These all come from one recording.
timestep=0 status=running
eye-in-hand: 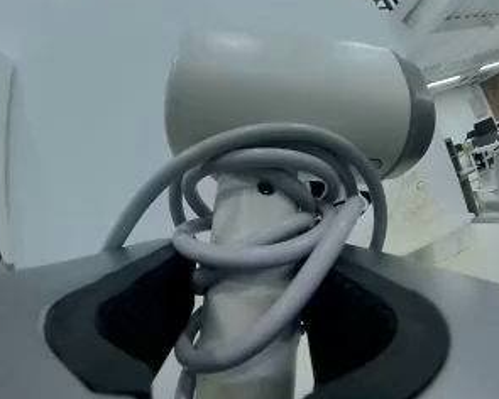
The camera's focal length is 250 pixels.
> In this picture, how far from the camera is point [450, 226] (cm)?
Depth: 71.9 centimetres.
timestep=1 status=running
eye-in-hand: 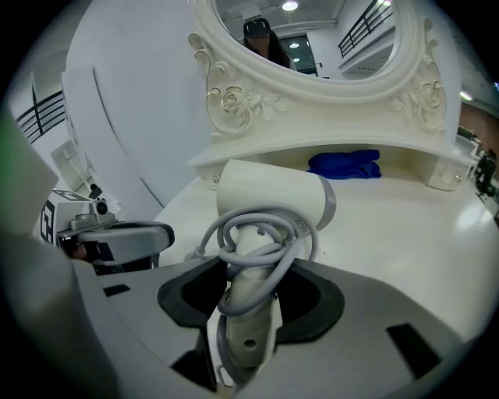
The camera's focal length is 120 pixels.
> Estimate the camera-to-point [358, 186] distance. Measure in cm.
Roughly 17.5 centimetres.
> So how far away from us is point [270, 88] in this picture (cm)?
Roughly 20.3 centimetres from the viewpoint.
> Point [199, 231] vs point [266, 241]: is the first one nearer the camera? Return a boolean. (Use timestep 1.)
False
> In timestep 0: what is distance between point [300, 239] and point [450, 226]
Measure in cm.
approx 87.6 centimetres
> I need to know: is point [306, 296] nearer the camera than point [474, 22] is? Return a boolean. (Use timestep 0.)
True
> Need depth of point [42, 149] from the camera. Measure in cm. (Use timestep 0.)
Roughly 80.0 centimetres.
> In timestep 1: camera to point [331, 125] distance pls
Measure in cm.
Roughly 21.1 centimetres.
